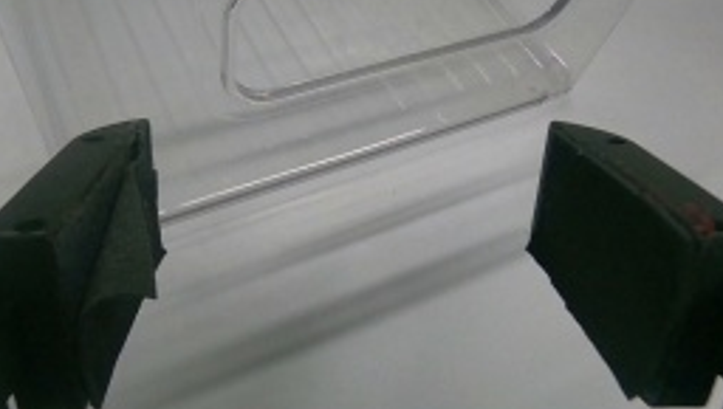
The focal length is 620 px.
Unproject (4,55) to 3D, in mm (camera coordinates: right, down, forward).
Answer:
(-101, -42, 165)

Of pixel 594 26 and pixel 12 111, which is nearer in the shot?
pixel 12 111

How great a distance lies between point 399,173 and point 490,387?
0.200ft

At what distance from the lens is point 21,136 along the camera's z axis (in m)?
0.153

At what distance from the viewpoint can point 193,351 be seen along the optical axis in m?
0.134

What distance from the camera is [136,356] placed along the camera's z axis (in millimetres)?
131

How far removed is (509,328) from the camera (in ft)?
0.504

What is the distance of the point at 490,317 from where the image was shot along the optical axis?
154 millimetres

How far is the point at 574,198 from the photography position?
0.098 metres

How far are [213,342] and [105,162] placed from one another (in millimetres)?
62

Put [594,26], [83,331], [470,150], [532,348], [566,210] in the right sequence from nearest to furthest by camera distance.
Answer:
[83,331]
[566,210]
[532,348]
[470,150]
[594,26]

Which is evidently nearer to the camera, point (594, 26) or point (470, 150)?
point (470, 150)

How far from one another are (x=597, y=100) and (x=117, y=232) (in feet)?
0.543

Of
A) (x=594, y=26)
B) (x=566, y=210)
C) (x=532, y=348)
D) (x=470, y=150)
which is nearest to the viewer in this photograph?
(x=566, y=210)

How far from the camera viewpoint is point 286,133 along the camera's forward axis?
170 mm

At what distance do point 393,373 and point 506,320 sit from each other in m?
0.033

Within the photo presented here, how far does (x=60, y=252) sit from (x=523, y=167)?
140 millimetres

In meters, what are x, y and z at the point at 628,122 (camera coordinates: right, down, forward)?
(0.084, -0.026, 0.201)

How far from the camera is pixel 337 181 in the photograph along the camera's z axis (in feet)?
0.544

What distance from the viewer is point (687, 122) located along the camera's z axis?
20.6cm

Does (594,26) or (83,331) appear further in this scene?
(594,26)

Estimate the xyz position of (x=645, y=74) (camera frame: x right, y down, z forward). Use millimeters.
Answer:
(96, -44, 215)

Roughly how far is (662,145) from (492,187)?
0.206 ft
